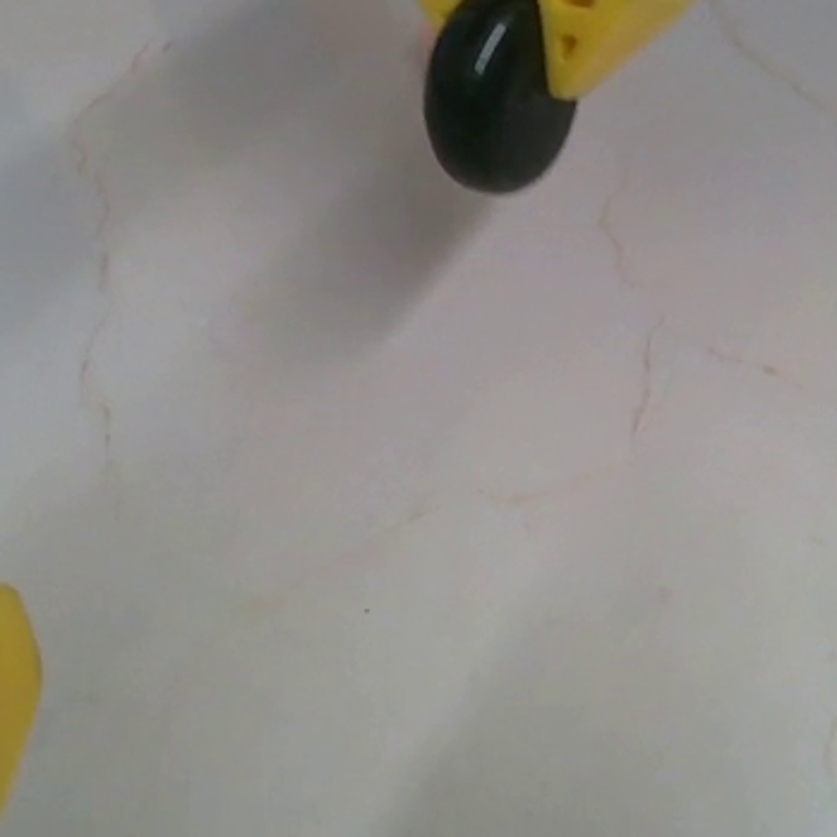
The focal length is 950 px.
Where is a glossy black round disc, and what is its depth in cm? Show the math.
Location: (497, 125)
Edge pixels: (461, 5), (525, 186)
Size in the image = sqrt((525 - 461)^2 + (186 - 5)^2) = 192 px
True size: about 4.2 cm
Depth = focal length * true size / size in the image = 950 * 4.2 / 192 = 20.8 cm
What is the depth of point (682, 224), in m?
0.309
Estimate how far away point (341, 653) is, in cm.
21.7
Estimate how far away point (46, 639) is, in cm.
22.2
